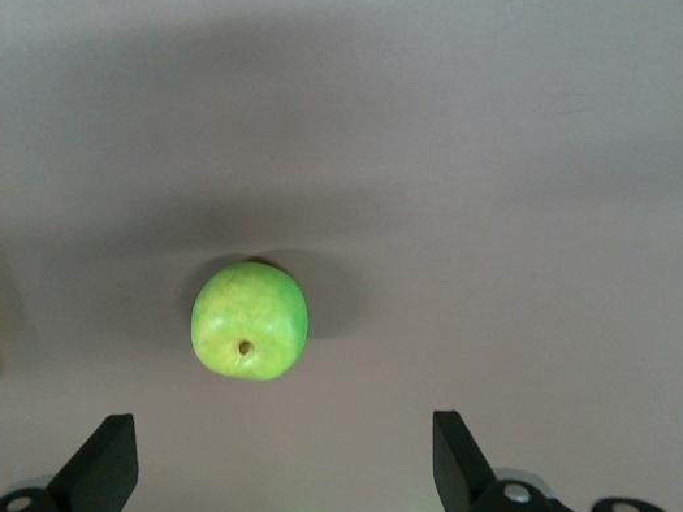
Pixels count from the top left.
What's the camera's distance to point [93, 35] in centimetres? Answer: That's 29.4 centimetres.
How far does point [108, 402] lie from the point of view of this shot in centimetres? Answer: 44.3 centimetres.
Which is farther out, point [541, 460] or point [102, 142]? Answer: Point [541, 460] lies farther out.
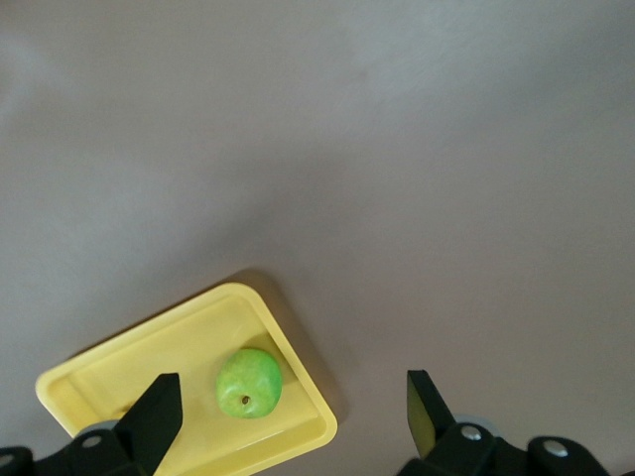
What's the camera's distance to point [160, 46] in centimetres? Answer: That's 39.2 centimetres.
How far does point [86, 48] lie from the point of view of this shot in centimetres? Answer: 39.3 centimetres.
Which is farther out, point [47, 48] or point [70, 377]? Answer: Point [70, 377] lies farther out.
